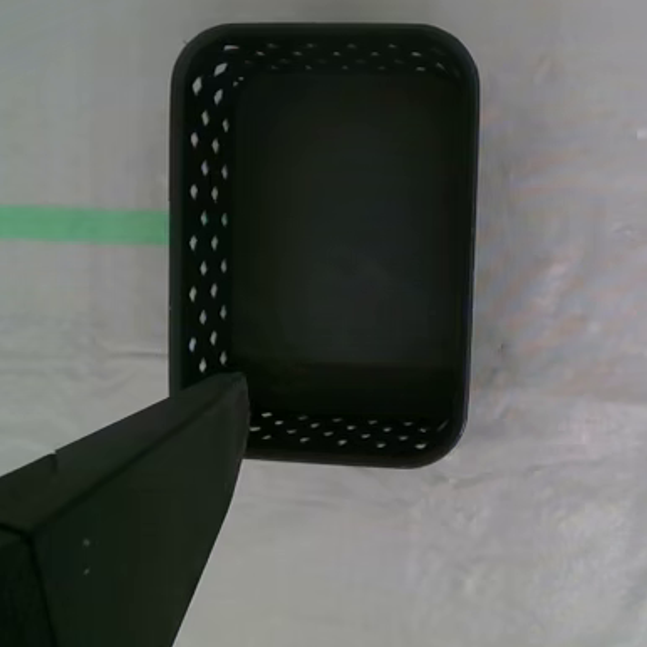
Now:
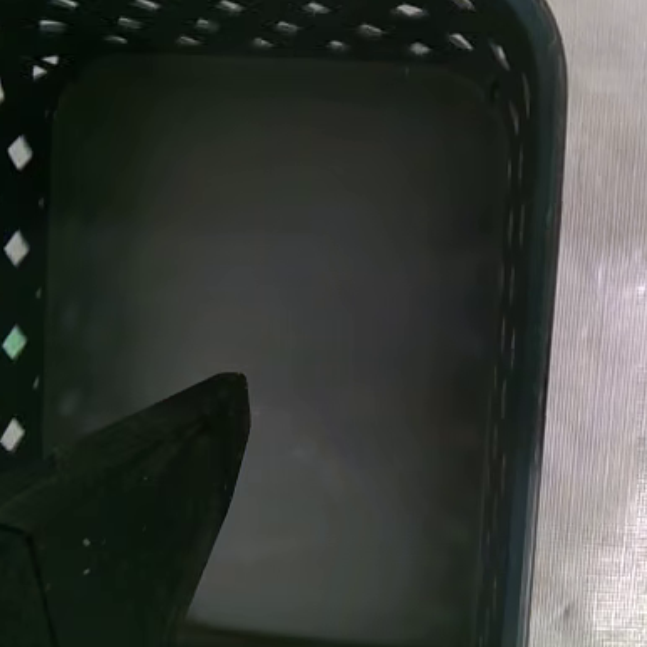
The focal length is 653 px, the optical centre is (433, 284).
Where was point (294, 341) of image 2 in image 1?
[362, 215]
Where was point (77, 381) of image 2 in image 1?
[251, 241]
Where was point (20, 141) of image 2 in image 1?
[226, 119]
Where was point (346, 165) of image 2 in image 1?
[386, 126]
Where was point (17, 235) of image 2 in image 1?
[225, 166]
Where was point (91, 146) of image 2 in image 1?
[256, 120]
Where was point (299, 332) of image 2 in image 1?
[364, 210]
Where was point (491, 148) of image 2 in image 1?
[457, 115]
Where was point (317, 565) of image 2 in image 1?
[376, 329]
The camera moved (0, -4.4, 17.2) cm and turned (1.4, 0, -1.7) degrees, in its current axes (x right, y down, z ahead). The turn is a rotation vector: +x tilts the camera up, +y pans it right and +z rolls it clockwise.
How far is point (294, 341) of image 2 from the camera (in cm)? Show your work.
In image 1: (362, 215)
Lens distortion: small
Corrected for the turn = (362, 215) rotated by (-1.4, 0, 1.7) degrees = (364, 229)
Disparity in y = 229 - 341 = -112 px
Pixels from centre = 229 - 284 = -55 px
Depth = (focal length · move down - pixels from centre · move ahead) / disparity = (653 · (-4.4) - (-55) · 17.2) / (-112) = (-2873.2 - (-946)) / (-112) = -1927.2 / (-112) = 17.2 cm
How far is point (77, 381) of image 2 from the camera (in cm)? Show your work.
In image 1: (251, 241)
Lens distortion: small
Corrected for the turn = (251, 241) rotated by (-1.4, 0, 1.7) degrees = (252, 252)
Disparity in x = 252 - 77 = 175 px
Pixels from centre = 252 - 433 = -181 px
Depth = (focal length · move right - pixels from centre · move ahead) / disparity = (653 · 0 - (-181) · 17.2) / 175 = (0 - (-3113.2)) / 175 = 3113.2 / 175 = 17.8 cm
